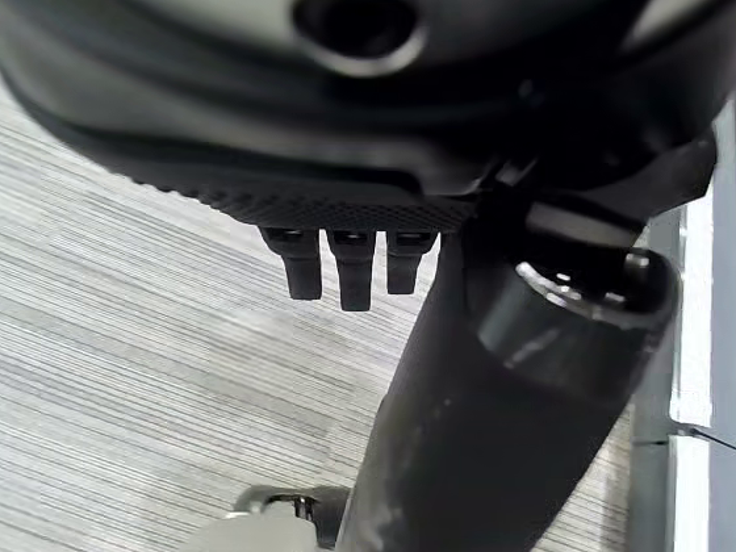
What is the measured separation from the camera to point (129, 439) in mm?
507

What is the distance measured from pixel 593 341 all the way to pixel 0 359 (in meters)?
0.67

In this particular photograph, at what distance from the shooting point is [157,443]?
0.51 m

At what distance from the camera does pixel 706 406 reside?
19.40 inches

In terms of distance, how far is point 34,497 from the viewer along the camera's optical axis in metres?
0.47

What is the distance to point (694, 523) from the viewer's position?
446 mm

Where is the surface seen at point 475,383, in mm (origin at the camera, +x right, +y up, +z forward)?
(24, -24, 85)

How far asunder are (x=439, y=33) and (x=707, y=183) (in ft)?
0.21

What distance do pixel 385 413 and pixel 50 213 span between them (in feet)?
2.14

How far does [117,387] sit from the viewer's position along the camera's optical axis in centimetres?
52.5

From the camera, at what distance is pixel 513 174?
0.223 ft

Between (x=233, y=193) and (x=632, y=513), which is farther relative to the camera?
(x=632, y=513)

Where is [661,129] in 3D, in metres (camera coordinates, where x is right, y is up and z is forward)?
(0.044, 0.022, 0.059)

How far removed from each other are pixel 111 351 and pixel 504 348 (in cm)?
59.0

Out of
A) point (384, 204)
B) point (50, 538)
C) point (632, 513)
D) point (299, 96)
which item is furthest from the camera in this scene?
point (632, 513)

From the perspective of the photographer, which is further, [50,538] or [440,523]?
[50,538]

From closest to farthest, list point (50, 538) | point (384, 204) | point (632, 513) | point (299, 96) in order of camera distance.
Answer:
point (299, 96) < point (384, 204) < point (50, 538) < point (632, 513)

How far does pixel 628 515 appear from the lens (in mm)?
569

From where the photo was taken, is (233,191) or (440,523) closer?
(233,191)

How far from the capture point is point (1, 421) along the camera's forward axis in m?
0.49

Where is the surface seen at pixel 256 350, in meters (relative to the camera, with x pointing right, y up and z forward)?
(-0.156, -0.106, 0.571)

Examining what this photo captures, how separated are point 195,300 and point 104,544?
0.31m
